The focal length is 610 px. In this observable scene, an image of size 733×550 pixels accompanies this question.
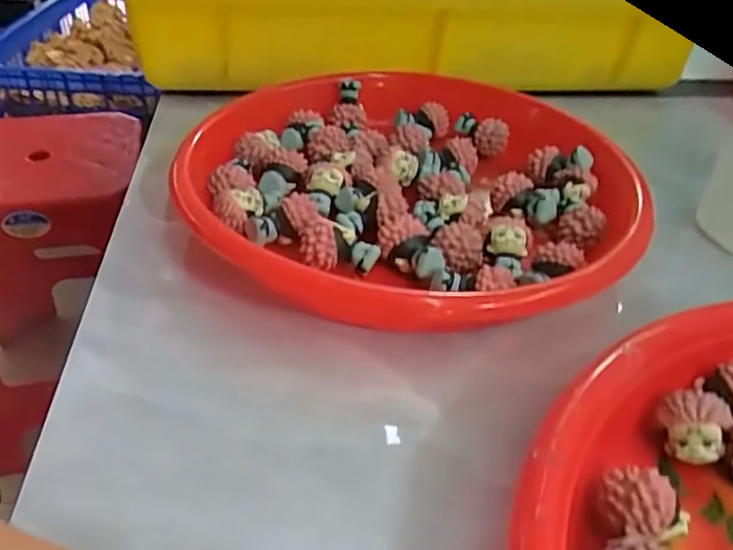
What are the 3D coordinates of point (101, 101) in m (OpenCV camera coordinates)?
(-0.606, -0.397, 1.410)

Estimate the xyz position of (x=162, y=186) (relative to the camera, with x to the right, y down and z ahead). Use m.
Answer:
(-0.094, -0.041, 0.282)

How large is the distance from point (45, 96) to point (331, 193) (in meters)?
1.412

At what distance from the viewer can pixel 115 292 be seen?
231 mm

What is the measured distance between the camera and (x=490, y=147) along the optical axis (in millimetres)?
323

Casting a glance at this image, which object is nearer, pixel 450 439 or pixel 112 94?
pixel 450 439

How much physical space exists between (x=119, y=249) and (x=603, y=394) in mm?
192

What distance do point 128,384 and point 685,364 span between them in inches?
6.91

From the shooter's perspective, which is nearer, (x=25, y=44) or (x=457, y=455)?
(x=457, y=455)

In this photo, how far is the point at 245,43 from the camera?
0.349 meters

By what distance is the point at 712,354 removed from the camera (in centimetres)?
19.2

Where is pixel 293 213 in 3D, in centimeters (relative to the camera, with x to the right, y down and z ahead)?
(-2.9, -2.4, 24.2)

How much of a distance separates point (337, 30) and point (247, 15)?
0.193 feet

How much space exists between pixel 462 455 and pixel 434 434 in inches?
0.40

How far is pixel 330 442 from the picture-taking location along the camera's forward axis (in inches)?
7.24

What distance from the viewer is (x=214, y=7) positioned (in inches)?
13.19

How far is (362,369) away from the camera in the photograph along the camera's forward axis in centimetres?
20.6

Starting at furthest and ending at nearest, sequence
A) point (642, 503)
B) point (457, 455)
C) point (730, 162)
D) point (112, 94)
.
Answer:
point (112, 94) > point (730, 162) > point (457, 455) > point (642, 503)

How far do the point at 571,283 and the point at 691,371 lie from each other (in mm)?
44

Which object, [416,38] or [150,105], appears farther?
[150,105]

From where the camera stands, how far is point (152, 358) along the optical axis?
0.210 metres

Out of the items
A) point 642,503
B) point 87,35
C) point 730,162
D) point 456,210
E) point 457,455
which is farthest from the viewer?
point 87,35

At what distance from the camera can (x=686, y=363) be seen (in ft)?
0.620
